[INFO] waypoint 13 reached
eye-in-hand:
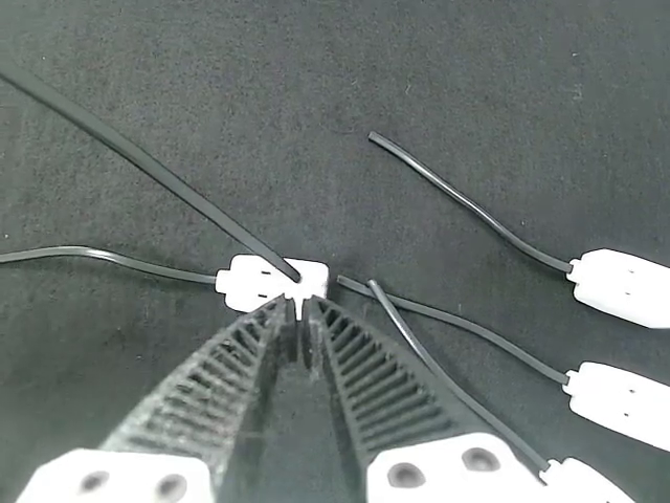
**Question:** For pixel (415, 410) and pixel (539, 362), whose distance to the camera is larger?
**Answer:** pixel (539, 362)

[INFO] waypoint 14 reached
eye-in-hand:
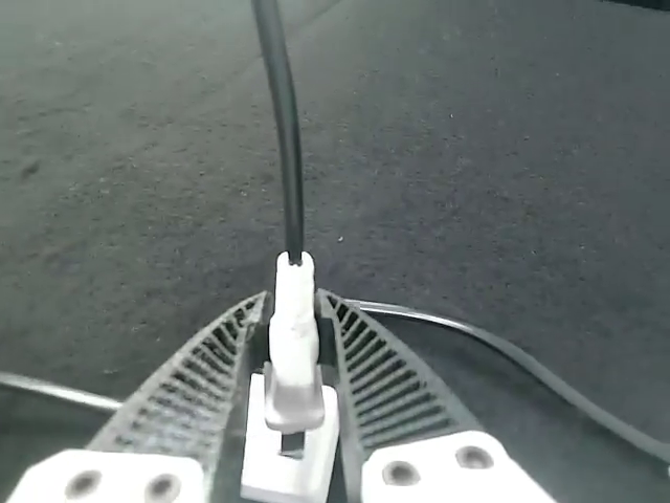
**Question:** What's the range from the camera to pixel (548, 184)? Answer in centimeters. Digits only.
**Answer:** 21.2

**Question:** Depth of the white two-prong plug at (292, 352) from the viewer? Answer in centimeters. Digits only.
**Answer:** 11.8

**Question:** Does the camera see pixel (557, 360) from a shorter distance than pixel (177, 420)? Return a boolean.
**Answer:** false

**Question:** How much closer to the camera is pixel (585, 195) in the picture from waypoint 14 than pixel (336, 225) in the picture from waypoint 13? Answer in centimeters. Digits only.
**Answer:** 5.8

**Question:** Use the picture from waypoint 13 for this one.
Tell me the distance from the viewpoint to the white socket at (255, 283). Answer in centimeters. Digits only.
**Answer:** 24.0

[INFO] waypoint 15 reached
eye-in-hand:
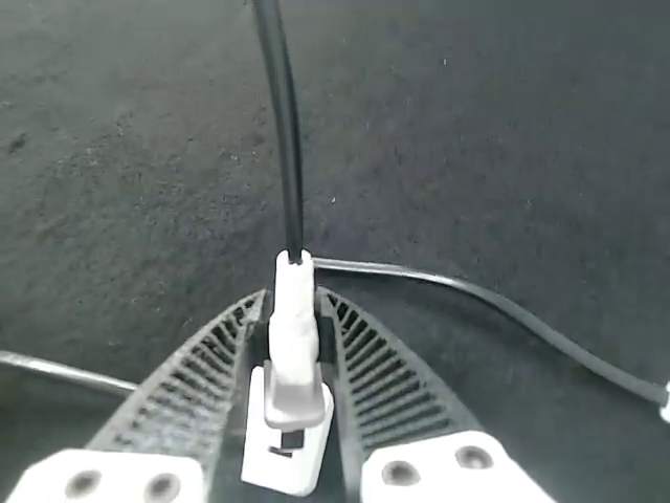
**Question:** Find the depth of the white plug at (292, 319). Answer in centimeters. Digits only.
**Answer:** 11.7

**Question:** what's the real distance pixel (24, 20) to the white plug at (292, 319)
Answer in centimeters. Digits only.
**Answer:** 32.0

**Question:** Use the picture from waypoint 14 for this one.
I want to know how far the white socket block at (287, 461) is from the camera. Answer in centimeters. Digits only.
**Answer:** 13.9

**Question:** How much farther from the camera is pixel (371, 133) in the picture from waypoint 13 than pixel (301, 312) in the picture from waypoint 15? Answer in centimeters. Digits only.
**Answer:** 15.4

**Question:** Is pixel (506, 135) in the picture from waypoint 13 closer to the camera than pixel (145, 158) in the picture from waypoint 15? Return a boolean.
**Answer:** false

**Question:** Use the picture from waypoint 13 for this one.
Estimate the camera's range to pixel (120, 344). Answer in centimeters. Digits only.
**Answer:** 25.1

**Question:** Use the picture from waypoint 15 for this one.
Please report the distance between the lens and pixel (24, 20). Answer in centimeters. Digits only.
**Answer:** 31.2

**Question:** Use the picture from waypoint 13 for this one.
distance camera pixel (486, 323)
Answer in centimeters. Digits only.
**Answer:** 25.5

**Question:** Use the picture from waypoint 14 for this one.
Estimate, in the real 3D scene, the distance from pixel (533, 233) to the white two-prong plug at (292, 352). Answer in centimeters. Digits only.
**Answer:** 12.3

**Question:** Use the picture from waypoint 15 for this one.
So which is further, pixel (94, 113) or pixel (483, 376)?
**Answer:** pixel (94, 113)

